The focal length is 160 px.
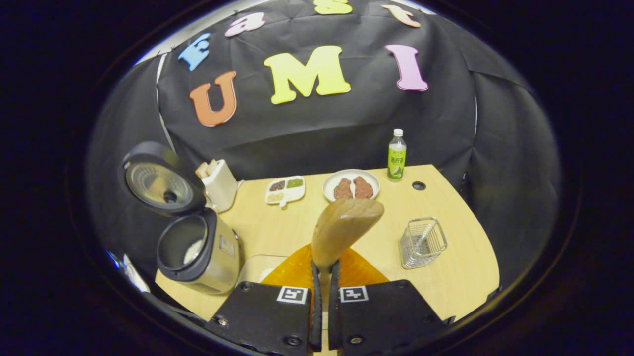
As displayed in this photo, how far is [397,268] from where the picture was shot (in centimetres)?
28.4

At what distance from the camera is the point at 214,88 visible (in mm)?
537

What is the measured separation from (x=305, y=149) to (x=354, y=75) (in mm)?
468

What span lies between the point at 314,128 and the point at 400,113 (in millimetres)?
425

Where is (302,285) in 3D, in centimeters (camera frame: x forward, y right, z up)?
(7.6, -1.0, -7.2)

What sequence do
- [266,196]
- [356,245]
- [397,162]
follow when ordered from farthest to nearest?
[266,196], [397,162], [356,245]

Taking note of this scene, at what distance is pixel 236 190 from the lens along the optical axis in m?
0.68

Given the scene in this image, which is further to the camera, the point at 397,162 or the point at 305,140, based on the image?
the point at 305,140

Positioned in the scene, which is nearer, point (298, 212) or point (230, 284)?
point (230, 284)

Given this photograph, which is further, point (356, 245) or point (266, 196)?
point (266, 196)

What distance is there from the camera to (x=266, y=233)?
1.498 feet

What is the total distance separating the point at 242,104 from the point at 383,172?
0.75 m

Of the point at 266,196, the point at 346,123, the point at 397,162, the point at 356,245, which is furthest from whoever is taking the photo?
the point at 346,123

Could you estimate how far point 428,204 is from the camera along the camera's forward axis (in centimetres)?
42.2

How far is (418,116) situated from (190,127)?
1.23 metres

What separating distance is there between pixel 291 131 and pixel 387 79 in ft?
1.79

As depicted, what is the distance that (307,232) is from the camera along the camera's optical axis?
439 mm

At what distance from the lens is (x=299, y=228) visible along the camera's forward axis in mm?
457

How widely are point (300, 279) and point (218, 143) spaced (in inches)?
35.13

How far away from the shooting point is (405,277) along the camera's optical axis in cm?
25.6

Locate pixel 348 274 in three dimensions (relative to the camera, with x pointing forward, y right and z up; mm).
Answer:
(87, 19, -71)

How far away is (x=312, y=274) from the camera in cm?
8.9

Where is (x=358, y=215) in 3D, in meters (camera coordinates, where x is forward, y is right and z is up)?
(0.078, 0.020, -0.020)
